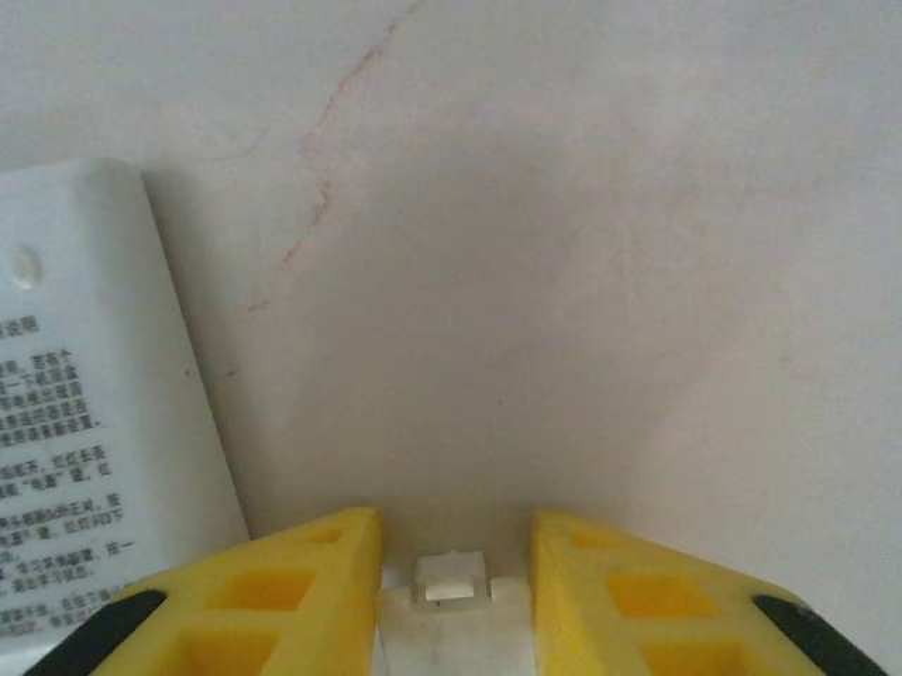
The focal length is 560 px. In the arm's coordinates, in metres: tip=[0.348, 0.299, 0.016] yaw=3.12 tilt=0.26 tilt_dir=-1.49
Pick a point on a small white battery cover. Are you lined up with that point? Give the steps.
Small white battery cover: at (451, 599)
Going straight down, the gripper lands at: (456, 535)
Gap right in the picture ≈ -0.001 m
Gap up in the picture ≈ -0.007 m
Picture right, in the arm's axes = (cos(yaw), sin(yaw)) = (cos(3.12), sin(3.12)) = (-1.000, 0.022)
Picture up, in the arm's axes = (-sin(yaw), cos(yaw)) = (-0.022, -1.000)
Move = gap right × picture right + gap up × picture up = -0.001 × (-1.000, 0.022) + (-0.007) × (-0.022, -1.000) = (0.001, 0.007) m
Goal = tip + move = (0.348, 0.299) + (0.001, 0.007) = (0.349, 0.306) m
Distance to move = √(0.001² + 0.007²) = 0.007 m
Lined up (within 0.02 m)? 0.007 < 0.02, so yes
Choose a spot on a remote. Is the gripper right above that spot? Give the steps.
Remote: at (85, 424)
Going straight down, the gripper lands at: (456, 535)
Gap right in the picture ≈ -0.049 m
Gap up in the picture ≈ 0.025 m
Picture right, in the arm's axes = (cos(yaw), sin(yaw)) = (cos(3.12), sin(3.12)) = (-1.000, 0.022)
Picture up, in the arm's axes = (-sin(yaw), cos(yaw)) = (-0.022, -1.000)
Move = gap right × picture right + gap up × picture up = -0.049 × (-1.000, 0.022) + 0.025 × (-0.022, -1.000) = (0.048, -0.026) m
Goal = tip + move = (0.348, 0.299) + (0.048, -0.026) = (0.396, 0.273) m
Distance to move = √(0.048² + (-0.026)²) = 0.055 m
Lined up (within 0.02 m)? 0.055 ≥ 0.02, so no
